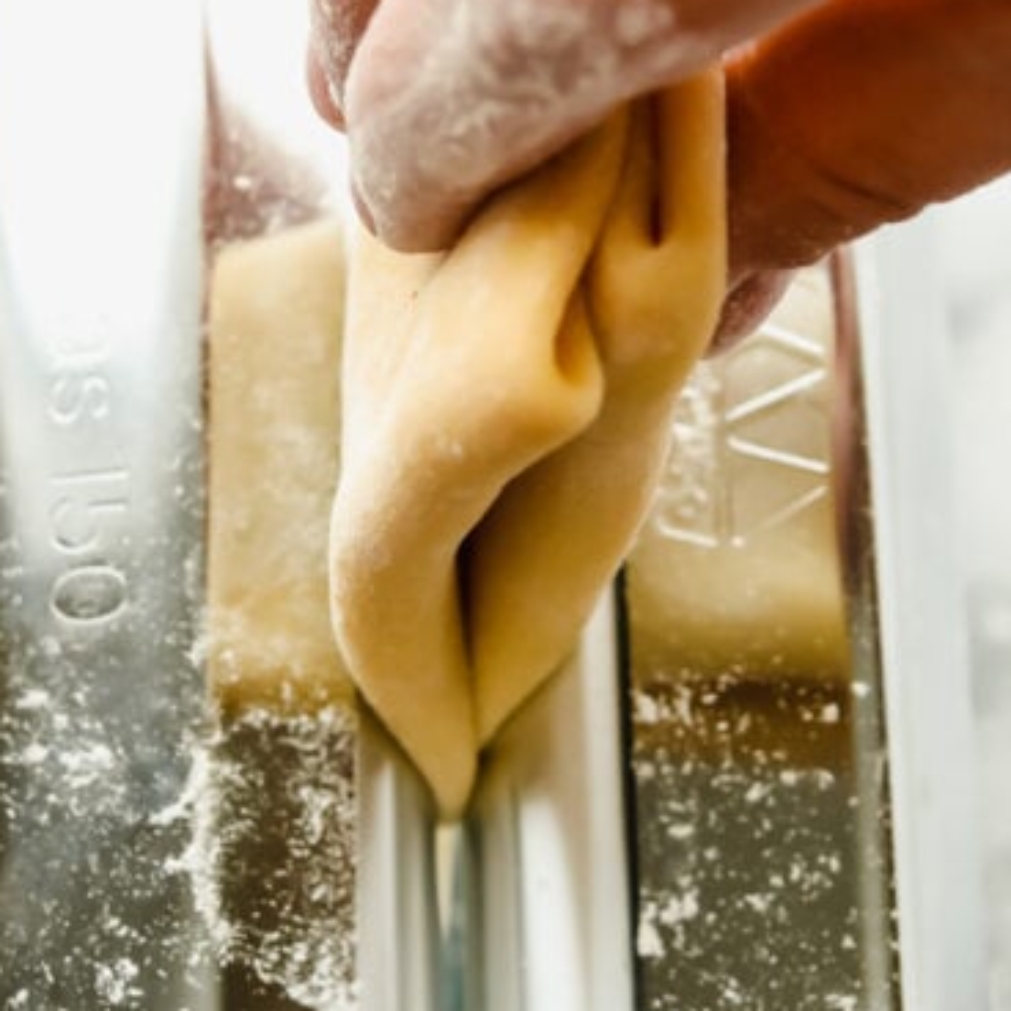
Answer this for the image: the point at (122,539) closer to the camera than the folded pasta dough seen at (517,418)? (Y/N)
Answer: N
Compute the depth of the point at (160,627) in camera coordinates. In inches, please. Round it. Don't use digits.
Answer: eighteen inches
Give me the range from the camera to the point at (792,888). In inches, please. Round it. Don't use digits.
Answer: eighteen inches
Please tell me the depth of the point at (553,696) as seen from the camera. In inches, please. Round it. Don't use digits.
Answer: eighteen inches
